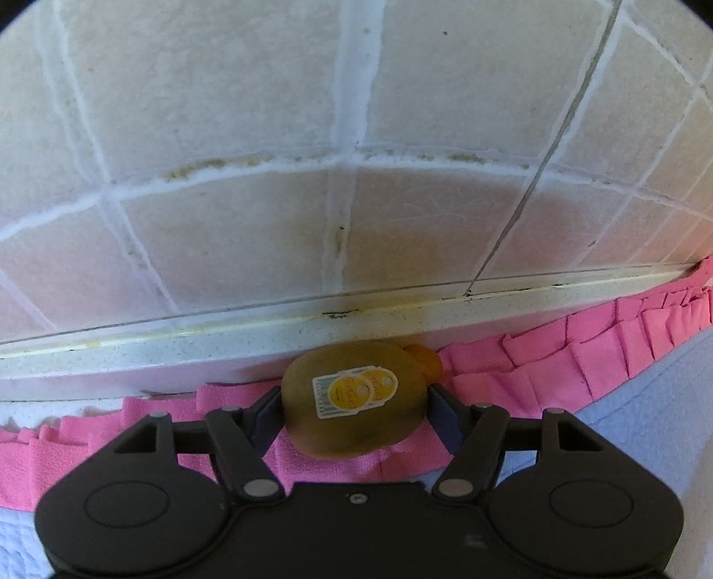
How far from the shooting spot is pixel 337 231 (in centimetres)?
12.1

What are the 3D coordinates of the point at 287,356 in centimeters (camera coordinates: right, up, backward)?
(-3.4, -2.1, -15.7)

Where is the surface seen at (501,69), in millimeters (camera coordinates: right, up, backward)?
(42, 71, -71)

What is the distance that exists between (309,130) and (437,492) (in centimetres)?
9.5

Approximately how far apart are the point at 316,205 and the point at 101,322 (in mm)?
123

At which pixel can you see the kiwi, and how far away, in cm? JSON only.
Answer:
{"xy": [354, 397], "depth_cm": 12.0}

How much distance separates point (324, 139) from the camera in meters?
0.086

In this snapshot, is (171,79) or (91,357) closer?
(171,79)

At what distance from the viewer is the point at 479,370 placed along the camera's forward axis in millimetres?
178

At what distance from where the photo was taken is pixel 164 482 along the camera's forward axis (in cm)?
5.5

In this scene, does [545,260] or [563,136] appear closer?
[563,136]

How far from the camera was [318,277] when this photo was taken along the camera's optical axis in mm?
142

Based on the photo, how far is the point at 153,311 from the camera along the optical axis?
0.440 ft

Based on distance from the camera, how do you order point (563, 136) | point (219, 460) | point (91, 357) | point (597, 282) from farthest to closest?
1. point (597, 282)
2. point (91, 357)
3. point (563, 136)
4. point (219, 460)

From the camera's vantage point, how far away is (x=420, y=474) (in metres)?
0.145

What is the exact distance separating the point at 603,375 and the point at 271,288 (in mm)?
222

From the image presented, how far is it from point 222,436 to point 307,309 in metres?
0.086

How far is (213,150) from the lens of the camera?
80 millimetres
